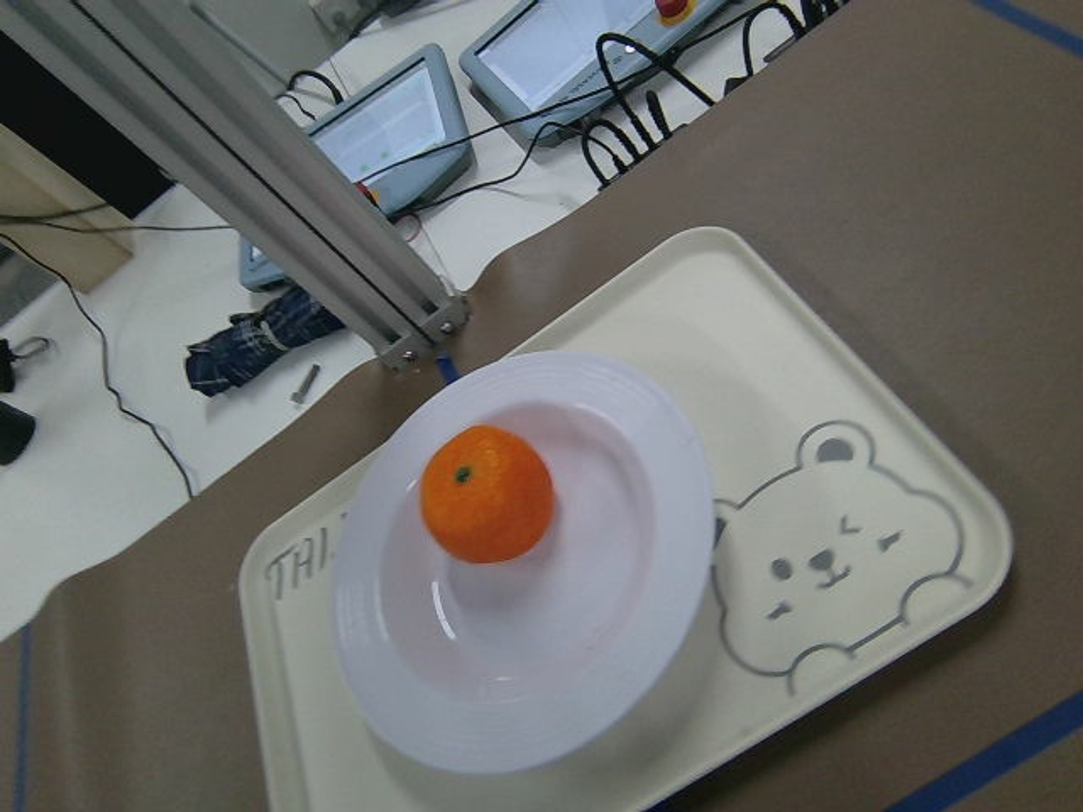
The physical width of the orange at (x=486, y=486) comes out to 6.8 cm.
